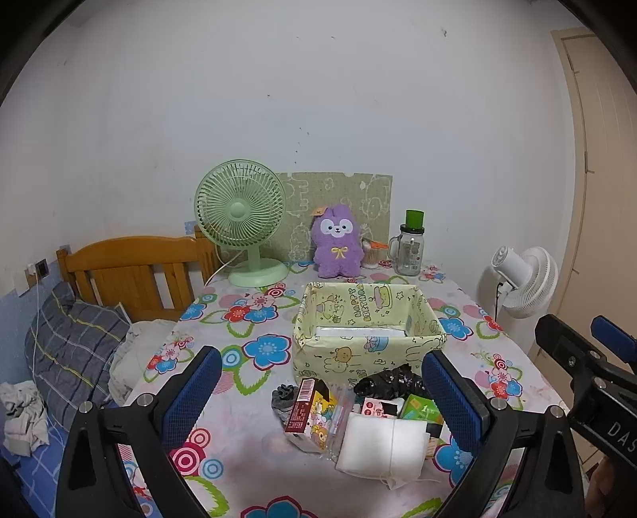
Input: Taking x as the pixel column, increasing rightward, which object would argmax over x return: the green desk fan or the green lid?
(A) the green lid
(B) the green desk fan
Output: A
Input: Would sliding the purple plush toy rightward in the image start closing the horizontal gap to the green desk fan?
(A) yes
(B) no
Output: B
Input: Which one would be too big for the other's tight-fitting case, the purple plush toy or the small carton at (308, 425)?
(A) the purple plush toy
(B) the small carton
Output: A
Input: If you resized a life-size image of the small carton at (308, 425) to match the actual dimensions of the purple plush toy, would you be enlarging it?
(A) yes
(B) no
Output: A
